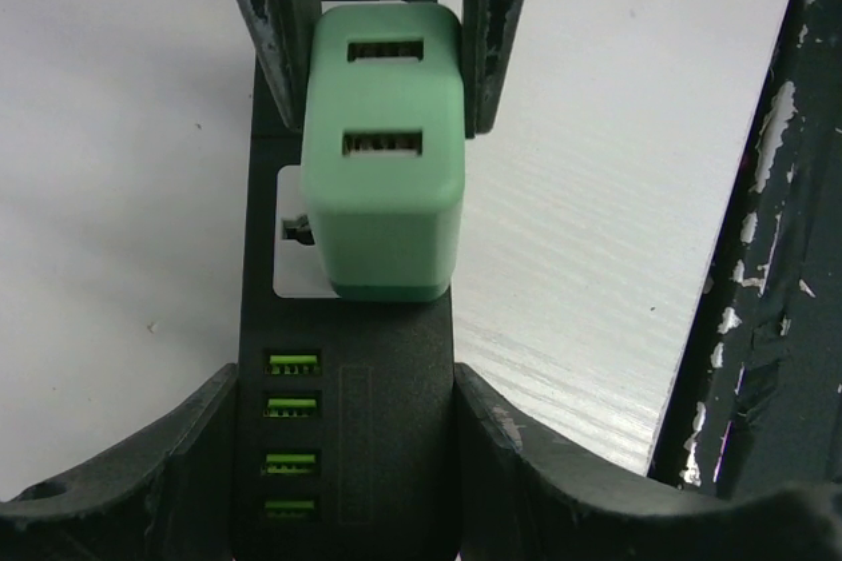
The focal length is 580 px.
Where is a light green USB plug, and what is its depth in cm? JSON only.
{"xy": [384, 114], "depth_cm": 9.0}
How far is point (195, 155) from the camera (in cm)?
19.1
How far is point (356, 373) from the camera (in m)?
0.127
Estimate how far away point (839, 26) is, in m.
0.210
